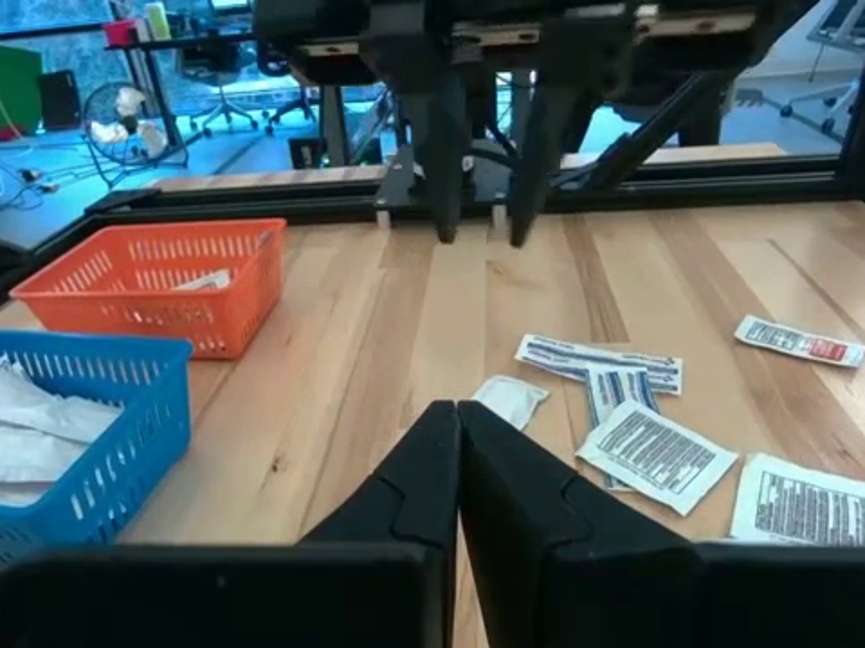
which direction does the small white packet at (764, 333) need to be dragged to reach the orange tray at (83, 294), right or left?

left

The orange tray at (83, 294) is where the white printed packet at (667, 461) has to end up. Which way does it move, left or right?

left

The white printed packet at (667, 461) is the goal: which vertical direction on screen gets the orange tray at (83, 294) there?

down

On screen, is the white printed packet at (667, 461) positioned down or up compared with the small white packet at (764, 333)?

down

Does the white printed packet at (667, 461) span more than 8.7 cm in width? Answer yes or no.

no

